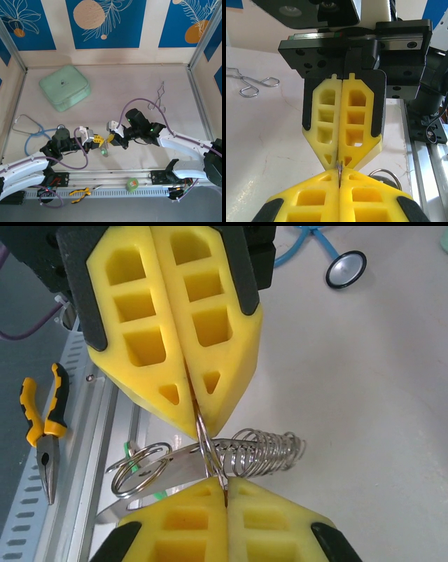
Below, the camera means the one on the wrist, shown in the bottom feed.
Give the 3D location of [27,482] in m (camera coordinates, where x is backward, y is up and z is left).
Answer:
(-0.263, -0.086, 0.189)

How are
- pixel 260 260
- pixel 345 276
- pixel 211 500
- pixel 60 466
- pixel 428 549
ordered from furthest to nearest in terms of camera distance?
pixel 345 276 > pixel 60 466 > pixel 428 549 > pixel 260 260 > pixel 211 500

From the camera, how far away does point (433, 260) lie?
1.028ft

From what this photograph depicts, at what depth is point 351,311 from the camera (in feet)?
0.979

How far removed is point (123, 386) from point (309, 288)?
308 mm

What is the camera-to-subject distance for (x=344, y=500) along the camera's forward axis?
207 mm

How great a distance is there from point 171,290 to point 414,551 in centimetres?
22.4

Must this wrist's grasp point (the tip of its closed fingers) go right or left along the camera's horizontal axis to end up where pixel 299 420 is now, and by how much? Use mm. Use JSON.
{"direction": "right", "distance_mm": 68}

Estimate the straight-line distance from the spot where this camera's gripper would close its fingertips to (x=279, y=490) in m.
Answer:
0.140

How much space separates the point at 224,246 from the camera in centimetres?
8.0

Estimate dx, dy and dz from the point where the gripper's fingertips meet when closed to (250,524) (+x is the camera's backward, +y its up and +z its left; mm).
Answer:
(24, 0, -6)

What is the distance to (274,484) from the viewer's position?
222 mm

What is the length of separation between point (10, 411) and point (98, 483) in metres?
0.156

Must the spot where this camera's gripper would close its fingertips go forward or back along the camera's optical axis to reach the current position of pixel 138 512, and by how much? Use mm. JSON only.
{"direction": "back", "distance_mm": 26}

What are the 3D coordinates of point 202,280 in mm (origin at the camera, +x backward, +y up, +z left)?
(-81, 34, 6)

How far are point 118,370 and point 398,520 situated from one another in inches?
8.54

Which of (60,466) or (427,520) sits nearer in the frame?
(427,520)

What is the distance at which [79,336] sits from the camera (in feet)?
1.171

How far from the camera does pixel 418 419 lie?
8.94 inches

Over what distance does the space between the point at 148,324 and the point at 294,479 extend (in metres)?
0.187

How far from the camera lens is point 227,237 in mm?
80

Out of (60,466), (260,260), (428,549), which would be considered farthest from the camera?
(60,466)

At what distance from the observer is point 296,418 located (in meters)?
0.248

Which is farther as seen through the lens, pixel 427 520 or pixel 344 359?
pixel 344 359

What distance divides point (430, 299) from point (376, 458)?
19.2 cm

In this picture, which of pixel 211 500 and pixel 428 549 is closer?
pixel 211 500

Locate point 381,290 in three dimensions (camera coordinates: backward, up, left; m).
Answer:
(-0.305, 0.116, -0.178)
